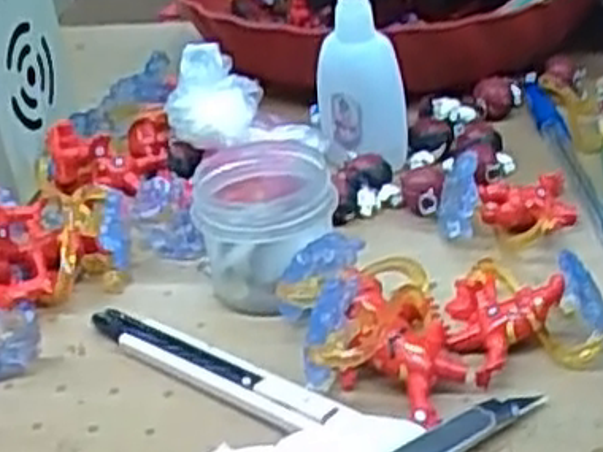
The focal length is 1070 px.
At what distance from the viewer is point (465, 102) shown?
20.27 inches

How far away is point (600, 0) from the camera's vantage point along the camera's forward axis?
581 millimetres

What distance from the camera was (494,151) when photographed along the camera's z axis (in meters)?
0.483

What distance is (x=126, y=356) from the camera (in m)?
0.392

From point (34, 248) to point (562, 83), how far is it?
0.271 meters

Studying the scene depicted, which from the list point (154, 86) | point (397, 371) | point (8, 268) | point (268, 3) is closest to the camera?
point (397, 371)

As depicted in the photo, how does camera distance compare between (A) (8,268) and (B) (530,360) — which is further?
(A) (8,268)

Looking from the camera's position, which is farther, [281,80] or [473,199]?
[281,80]

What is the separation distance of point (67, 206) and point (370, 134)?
0.137m

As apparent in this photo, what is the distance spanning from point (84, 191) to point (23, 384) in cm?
10.0

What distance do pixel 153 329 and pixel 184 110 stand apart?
0.130 m

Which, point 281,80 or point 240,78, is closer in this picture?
point 240,78

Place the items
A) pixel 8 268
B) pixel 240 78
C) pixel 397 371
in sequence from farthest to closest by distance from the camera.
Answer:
pixel 240 78, pixel 8 268, pixel 397 371

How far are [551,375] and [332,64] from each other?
18.4 centimetres

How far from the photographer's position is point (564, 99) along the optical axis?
0.530 m

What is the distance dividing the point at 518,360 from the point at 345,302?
0.206 feet

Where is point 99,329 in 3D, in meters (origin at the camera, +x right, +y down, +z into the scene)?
(-0.077, 0.039, 0.408)

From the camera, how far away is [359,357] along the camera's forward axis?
1.134 ft

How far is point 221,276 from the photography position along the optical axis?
0.410 m

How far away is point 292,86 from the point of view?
580 millimetres

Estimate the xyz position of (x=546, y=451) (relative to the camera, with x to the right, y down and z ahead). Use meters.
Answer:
(0.075, 0.069, 0.326)

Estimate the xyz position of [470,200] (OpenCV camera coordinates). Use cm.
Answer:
(6.8, -1.0, 43.1)

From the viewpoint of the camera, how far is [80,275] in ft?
1.457
